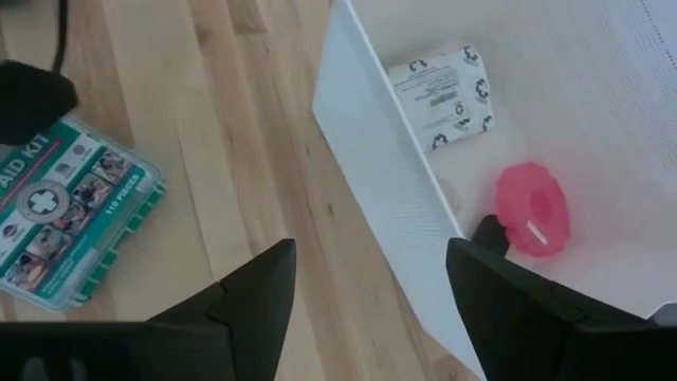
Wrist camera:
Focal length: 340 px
Ranking the spot at (583, 159) and the spot at (14, 155) by distance from the camera, which comes out farther? -> the spot at (583, 159)
Report the point-to-point distance between the spot at (274, 87) and the spot at (140, 88). (in millimeters) A rough figure will do. -> 146 millimetres
whether the spot at (68, 246) is farther from the viewer than the spot at (274, 87) -> no
camera to the spot at (568, 55) distance pls
(in millimeters) A rough figure will do. -> 383 millimetres
Can you tell how far the spot at (350, 341) is from the camera? (in millimeters) A rough figure will do. -> 399 millimetres
Using depth, how far is the spot at (68, 246) from the spot at (568, 55)? (in millimeters) A rough figure will do. -> 534 millimetres
How far apart are the spot at (583, 159) and the spot at (14, 155) in real space, point to point? (in millimeters) A rough figure will do. -> 587 millimetres
How far away does the spot at (140, 88) sit from the point where this was shot? (in millimeters) A rough figure will do. -> 372 millimetres
